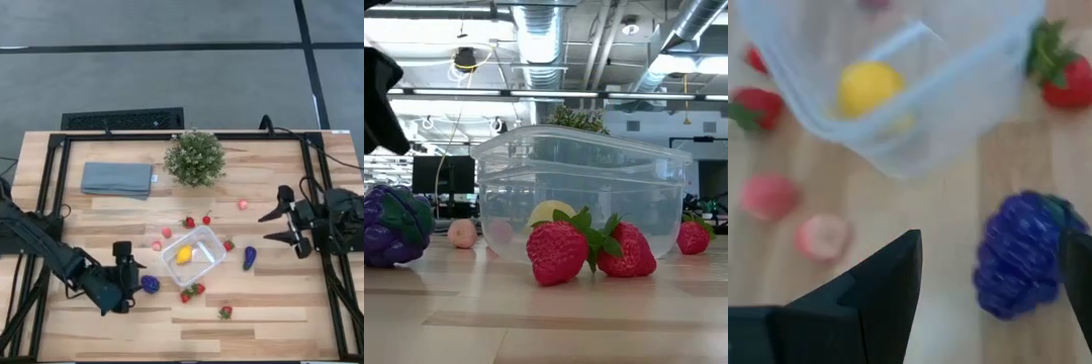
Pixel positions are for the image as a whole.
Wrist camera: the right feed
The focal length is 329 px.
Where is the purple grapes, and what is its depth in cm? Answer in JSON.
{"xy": [1020, 253], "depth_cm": 14.1}
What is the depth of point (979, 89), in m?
0.161
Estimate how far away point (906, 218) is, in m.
0.203
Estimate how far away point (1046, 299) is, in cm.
14.9
